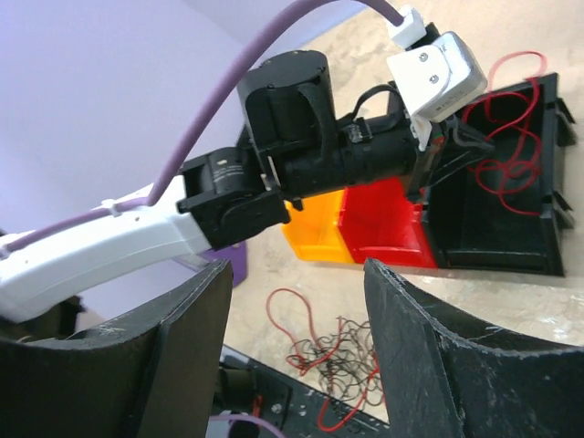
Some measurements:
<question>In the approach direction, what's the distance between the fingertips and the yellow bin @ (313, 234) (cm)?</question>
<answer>~28.7 cm</answer>
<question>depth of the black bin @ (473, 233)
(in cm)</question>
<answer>~41.2 cm</answer>
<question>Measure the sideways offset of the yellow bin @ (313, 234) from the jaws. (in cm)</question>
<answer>right by 2.4 cm</answer>
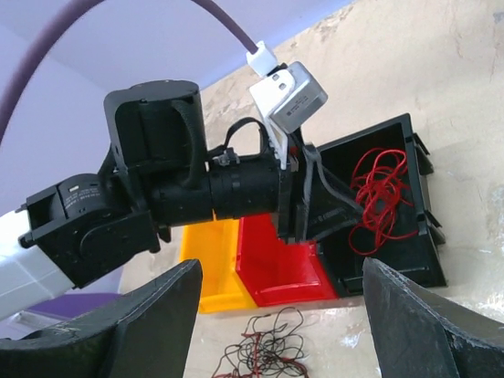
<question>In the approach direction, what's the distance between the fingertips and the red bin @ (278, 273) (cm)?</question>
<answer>~19.5 cm</answer>
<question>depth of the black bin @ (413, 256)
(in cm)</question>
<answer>~40.7 cm</answer>
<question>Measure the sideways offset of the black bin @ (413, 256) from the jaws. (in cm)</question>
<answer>right by 14.9 cm</answer>
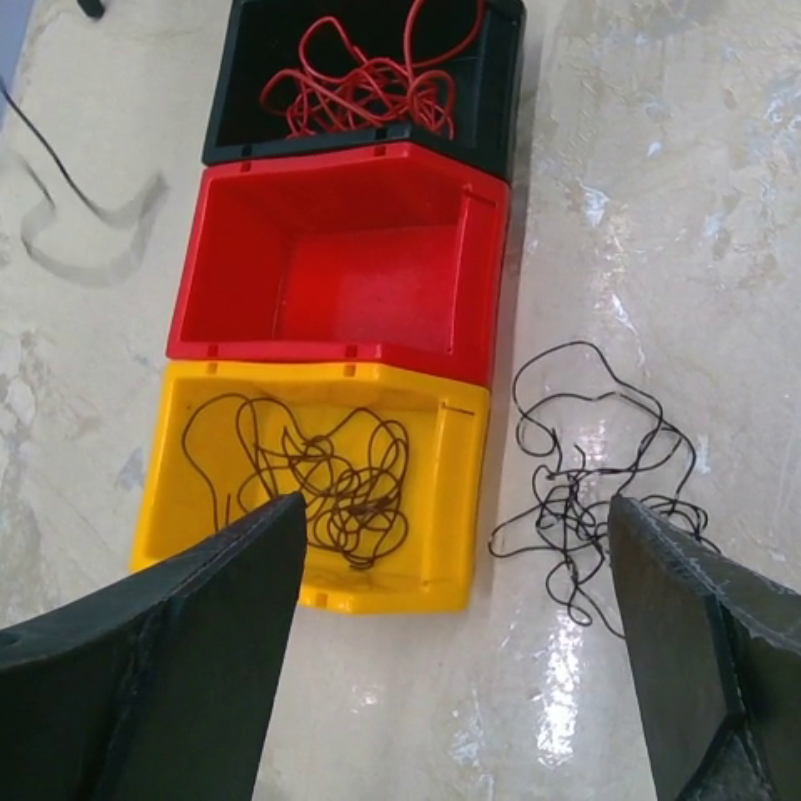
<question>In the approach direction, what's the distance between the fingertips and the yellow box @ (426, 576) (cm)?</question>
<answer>~7.6 cm</answer>
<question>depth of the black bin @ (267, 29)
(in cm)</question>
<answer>~41.9 cm</answer>
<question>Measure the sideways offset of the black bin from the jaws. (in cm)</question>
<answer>left by 13.5 cm</answer>
